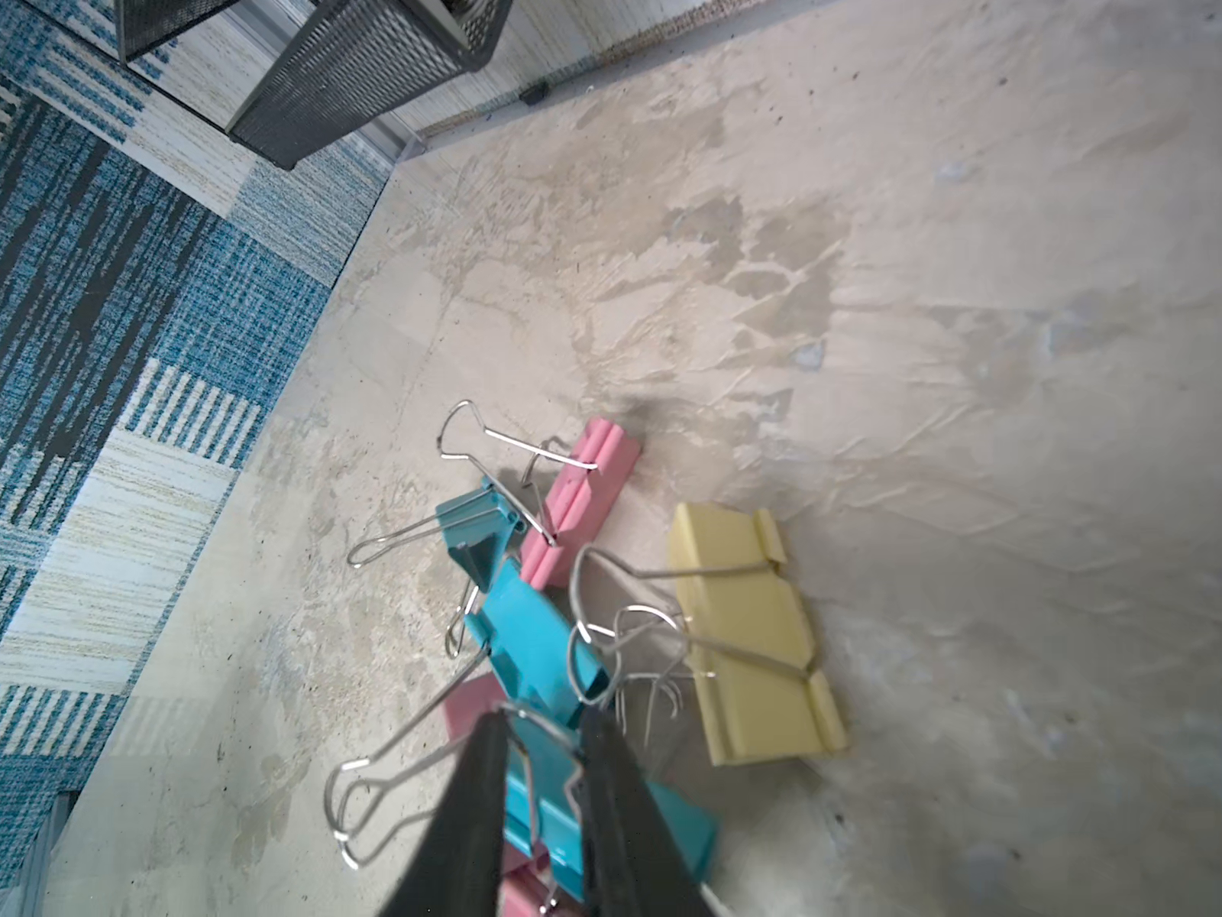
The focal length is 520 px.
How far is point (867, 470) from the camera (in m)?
0.124
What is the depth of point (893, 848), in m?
0.097
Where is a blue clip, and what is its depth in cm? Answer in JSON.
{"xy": [561, 835], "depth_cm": 11.7}
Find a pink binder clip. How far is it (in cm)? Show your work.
Location: (581, 494)
Edges: (533, 586), (619, 426)
Size in pixels = √((619 − 533)² + (586 − 426)²) = 182 px
Physical size ≈ 5.1 cm
Distance from the camera = focal length × physical size ÷ size in pixels = 520 × 5.1 ÷ 182 = 14.6 cm
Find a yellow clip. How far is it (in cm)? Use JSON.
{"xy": [770, 714], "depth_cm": 10.2}
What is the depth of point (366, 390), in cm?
36.1
